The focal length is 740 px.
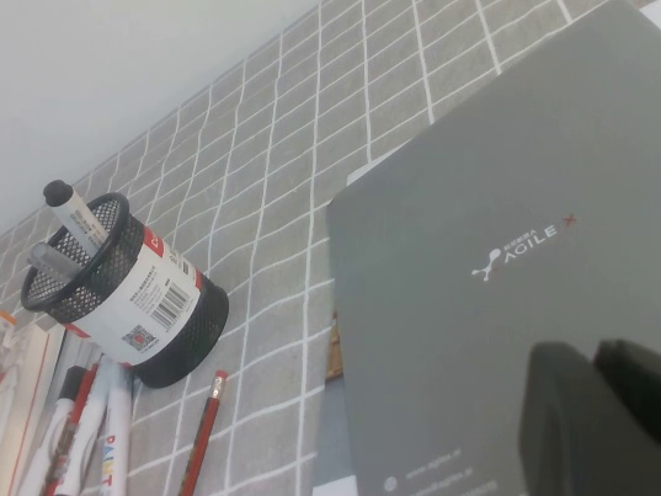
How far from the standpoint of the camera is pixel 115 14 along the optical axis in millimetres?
690

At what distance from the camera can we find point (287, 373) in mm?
398

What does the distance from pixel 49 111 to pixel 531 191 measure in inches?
21.90

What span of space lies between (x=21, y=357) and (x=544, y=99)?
411mm

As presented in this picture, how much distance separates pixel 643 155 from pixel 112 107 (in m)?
0.568

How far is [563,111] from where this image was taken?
0.378 m

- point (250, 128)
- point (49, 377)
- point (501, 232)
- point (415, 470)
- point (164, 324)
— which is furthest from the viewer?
point (250, 128)

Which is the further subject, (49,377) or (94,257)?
(49,377)

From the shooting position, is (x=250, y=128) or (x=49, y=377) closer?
(x=49, y=377)

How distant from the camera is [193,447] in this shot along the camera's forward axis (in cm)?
39.8

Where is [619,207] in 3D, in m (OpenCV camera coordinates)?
(0.120, -0.017, 0.317)

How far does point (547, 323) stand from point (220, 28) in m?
0.513

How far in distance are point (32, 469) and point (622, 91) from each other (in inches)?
15.73

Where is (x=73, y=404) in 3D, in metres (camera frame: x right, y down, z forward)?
(-0.168, 0.102, 0.480)

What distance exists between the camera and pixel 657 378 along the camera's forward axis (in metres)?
0.100

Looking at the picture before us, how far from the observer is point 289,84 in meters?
0.639

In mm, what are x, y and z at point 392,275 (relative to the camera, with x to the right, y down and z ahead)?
(32, 14, 387)

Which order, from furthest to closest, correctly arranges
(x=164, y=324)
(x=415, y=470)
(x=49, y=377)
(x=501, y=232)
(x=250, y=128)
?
(x=250, y=128)
(x=49, y=377)
(x=164, y=324)
(x=501, y=232)
(x=415, y=470)

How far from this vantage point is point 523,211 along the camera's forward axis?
1.161 ft

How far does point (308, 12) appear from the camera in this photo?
70.7 centimetres

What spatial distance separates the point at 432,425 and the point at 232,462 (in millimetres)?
126

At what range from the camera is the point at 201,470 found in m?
0.392

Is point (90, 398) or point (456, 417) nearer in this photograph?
point (456, 417)
